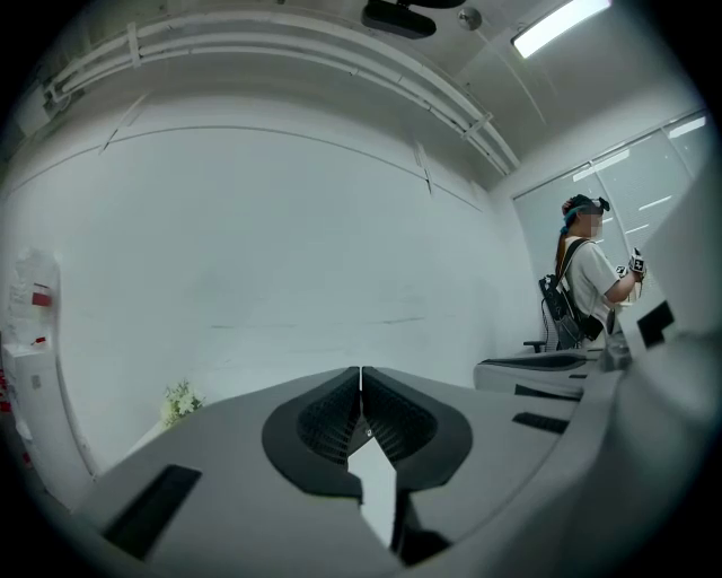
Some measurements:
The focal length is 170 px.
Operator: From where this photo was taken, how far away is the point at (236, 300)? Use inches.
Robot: approximately 20.5in
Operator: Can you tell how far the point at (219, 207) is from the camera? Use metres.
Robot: approximately 0.528m
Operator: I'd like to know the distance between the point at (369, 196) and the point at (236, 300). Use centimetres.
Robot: approximately 78.5cm
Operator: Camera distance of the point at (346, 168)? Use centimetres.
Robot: approximately 81.6cm
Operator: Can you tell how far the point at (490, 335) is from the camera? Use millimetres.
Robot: approximately 1138mm
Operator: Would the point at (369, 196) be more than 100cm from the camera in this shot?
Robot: no
